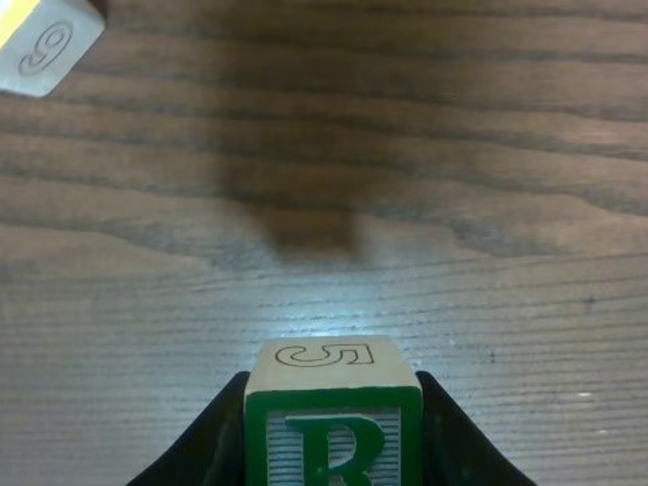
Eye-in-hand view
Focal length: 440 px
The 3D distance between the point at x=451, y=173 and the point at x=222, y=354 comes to 9.6 cm.
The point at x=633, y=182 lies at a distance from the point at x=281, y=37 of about 12.1 cm.
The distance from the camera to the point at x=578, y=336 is 15.1 cm.
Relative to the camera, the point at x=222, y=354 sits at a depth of 14.7 cm.
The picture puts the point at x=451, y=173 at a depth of 13.8 cm.
